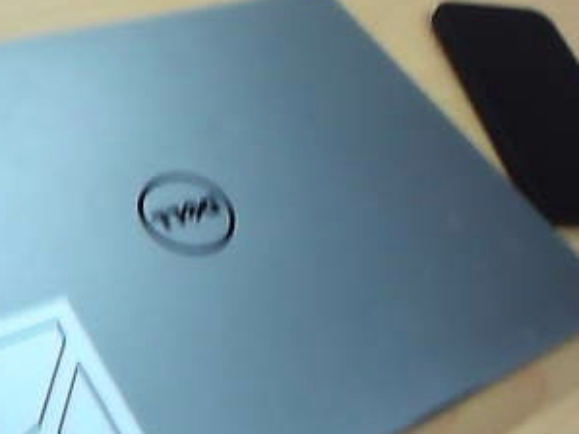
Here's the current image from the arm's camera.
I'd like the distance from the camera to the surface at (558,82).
51.6 centimeters
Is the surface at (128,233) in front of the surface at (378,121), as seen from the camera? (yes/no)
yes
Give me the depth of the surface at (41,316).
29.5 centimeters
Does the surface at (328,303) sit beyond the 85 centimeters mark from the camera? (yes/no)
no
